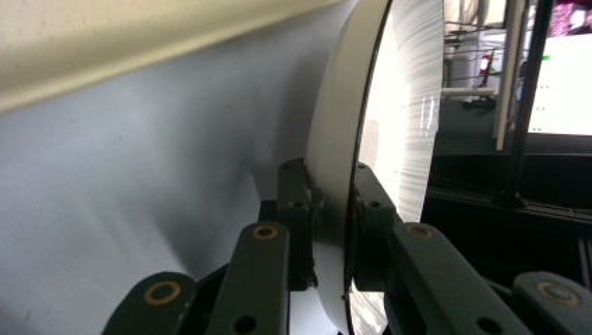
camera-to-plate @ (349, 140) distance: 7.9 cm
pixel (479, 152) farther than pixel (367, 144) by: 121.9 cm
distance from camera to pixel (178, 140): 9.8 cm
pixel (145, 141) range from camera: 8.9 cm
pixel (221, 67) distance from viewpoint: 10.8 cm
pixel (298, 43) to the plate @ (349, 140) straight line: 8.2 cm
